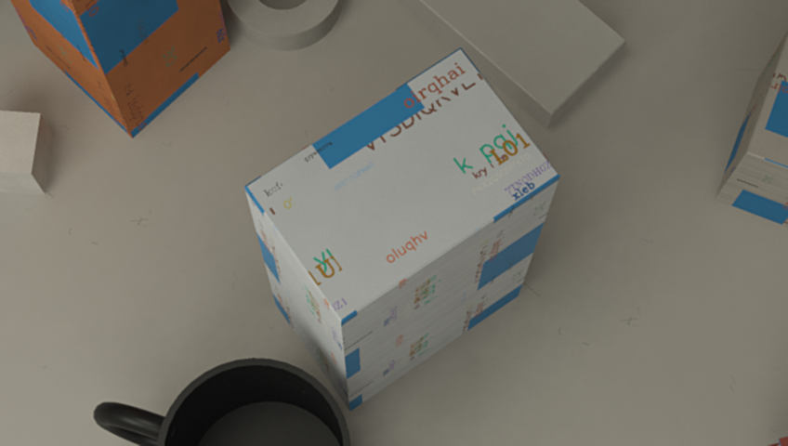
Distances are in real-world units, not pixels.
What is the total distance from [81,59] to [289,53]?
0.383 feet

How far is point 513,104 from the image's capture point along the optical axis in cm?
73.1

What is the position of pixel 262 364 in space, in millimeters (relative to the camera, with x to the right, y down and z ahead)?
(-55, 59, 603)

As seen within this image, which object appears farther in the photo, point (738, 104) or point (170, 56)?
point (738, 104)

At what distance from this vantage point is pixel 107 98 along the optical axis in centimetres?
68.8

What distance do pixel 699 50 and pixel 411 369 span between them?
222 millimetres

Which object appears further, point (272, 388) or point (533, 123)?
point (533, 123)

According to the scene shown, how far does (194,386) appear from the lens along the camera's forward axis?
1.969 ft

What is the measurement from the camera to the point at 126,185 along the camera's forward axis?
71.6 centimetres

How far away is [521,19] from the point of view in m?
0.721

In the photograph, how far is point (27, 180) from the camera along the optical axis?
27.34 inches

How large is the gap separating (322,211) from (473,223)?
0.180 feet

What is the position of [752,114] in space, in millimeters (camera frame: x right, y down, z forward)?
(171, -52, 693)

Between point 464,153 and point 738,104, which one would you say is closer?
point 464,153

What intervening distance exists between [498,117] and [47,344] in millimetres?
270

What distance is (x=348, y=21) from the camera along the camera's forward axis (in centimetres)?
74.4

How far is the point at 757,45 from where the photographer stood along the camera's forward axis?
2.435ft
